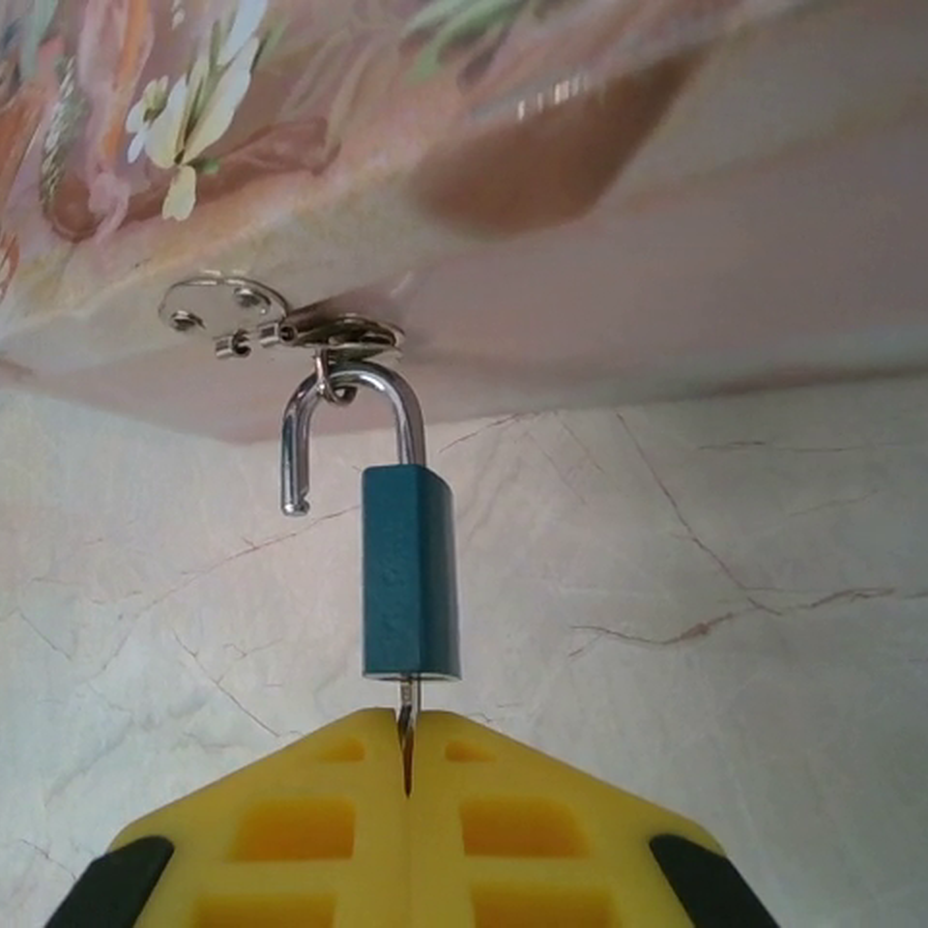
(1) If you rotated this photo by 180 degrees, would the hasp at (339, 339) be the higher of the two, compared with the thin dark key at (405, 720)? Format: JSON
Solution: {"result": "no"}
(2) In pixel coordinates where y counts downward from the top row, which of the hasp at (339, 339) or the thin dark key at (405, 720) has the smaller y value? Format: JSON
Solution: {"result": "the hasp"}
